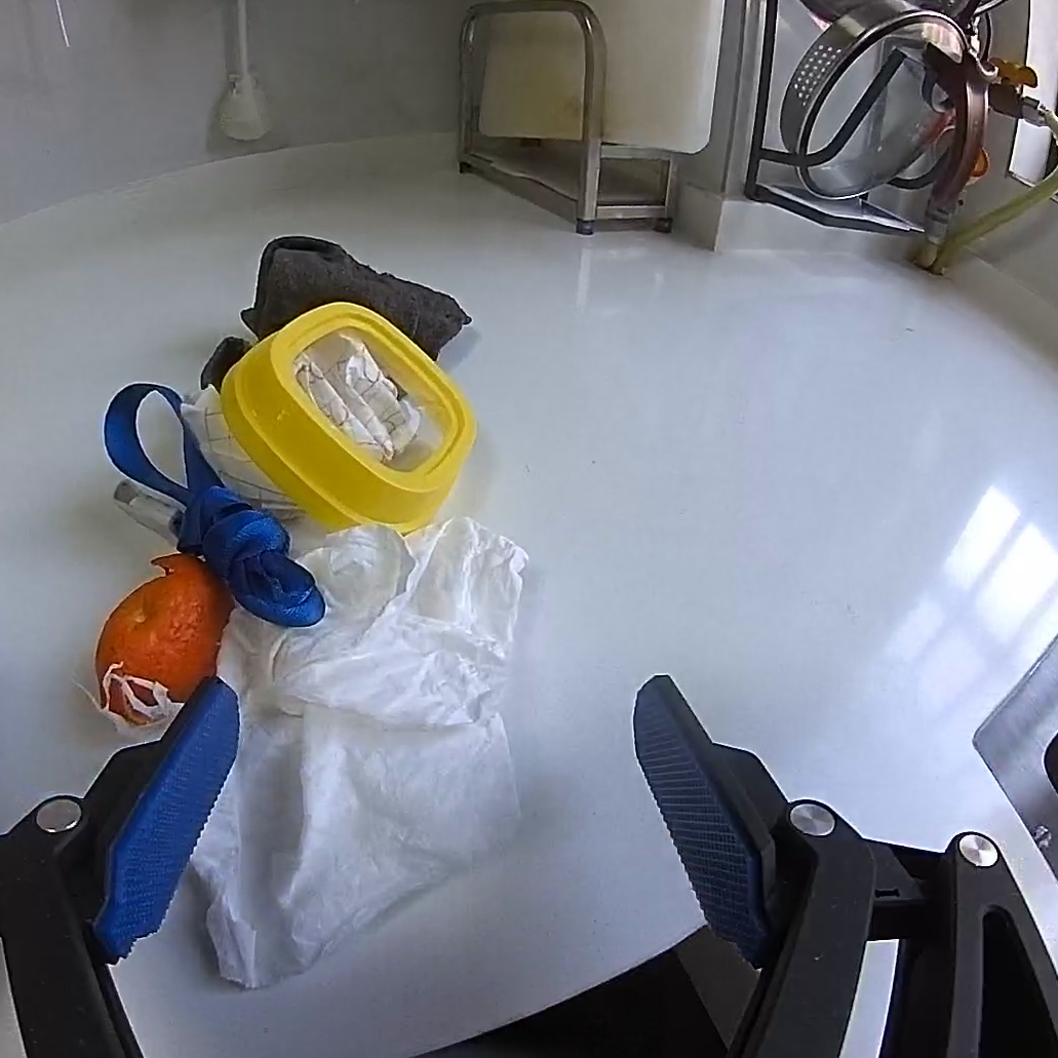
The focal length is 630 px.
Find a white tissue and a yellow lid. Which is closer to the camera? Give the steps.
White tissue: at (371, 781), depth ≈ 11.3 cm
Yellow lid: at (275, 420), depth ≈ 15.0 cm
Compare the depths: 11.3 < 15.0
Closer to the camera: white tissue
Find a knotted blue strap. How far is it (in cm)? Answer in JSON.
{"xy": [240, 540], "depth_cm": 14.1}
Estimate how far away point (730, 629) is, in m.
0.16
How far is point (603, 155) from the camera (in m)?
0.35
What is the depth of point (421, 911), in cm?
10.9
